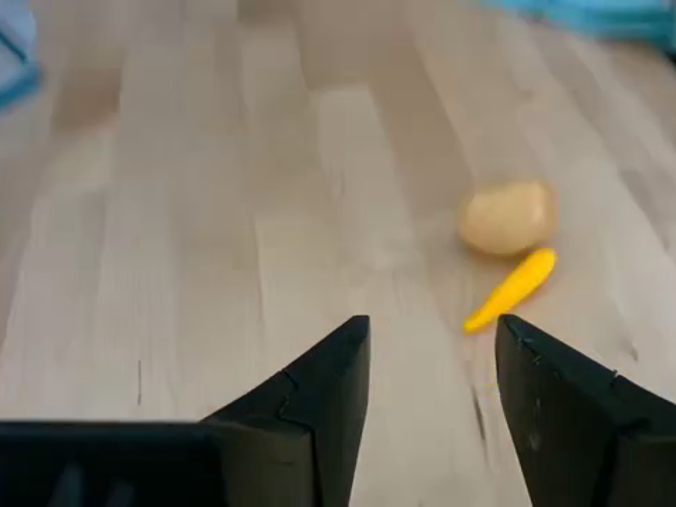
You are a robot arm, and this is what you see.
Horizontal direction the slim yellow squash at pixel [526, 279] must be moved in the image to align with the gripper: left.
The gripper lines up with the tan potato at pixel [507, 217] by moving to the right.
